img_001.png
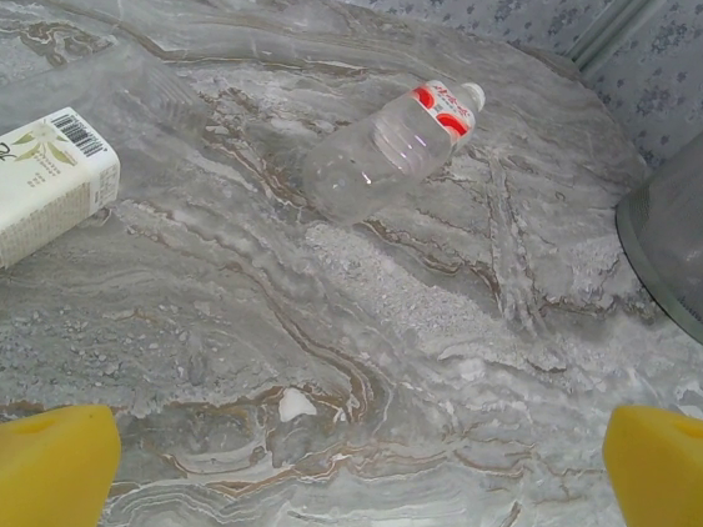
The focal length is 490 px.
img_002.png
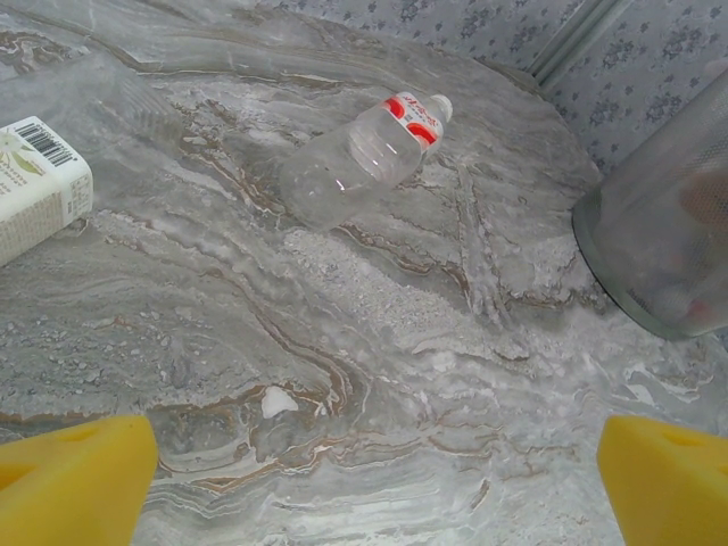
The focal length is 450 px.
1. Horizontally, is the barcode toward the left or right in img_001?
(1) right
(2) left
(2) left
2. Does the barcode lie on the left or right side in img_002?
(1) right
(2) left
(2) left
